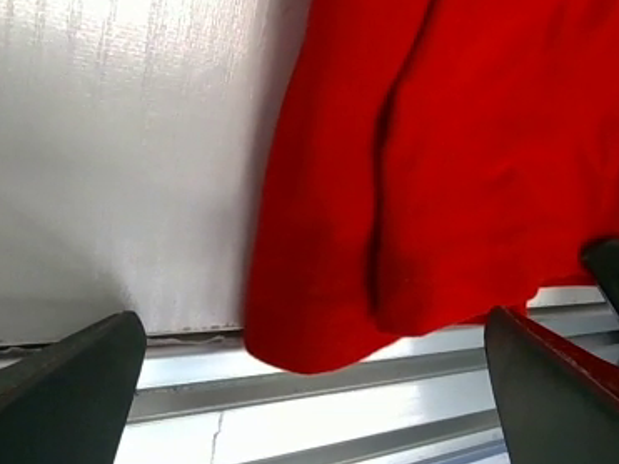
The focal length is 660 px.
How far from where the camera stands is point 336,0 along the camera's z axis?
138 mm

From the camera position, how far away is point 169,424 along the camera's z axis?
163 millimetres

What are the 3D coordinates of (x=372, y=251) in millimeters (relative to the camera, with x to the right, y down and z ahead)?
(16, 5, 170)

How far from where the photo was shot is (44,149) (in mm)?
123

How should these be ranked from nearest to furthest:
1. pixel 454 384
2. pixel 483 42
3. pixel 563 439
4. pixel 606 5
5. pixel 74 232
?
1. pixel 563 439
2. pixel 74 232
3. pixel 483 42
4. pixel 606 5
5. pixel 454 384

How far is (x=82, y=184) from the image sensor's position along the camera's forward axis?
0.423 feet

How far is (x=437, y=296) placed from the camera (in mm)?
181

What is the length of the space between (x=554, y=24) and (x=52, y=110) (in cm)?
12.9

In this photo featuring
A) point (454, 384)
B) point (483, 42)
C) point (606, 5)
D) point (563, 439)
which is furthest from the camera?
point (454, 384)

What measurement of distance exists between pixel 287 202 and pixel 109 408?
0.059 meters

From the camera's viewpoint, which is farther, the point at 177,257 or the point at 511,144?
the point at 511,144

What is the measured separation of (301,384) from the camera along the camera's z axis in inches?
7.25

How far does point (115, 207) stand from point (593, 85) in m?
0.143

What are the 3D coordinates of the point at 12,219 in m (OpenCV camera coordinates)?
(-0.057, -0.002, 0.125)

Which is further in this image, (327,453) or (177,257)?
(327,453)

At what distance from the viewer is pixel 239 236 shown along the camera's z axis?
0.153 metres

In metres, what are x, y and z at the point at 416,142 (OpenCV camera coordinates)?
(0.026, -0.022, 0.163)

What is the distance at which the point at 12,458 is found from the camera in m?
0.093

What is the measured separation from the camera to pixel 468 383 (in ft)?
0.751

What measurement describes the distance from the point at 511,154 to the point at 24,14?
0.425 ft

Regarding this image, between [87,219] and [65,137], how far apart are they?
0.018 meters

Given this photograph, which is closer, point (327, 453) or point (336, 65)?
point (336, 65)

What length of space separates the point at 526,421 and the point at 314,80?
8.2 cm
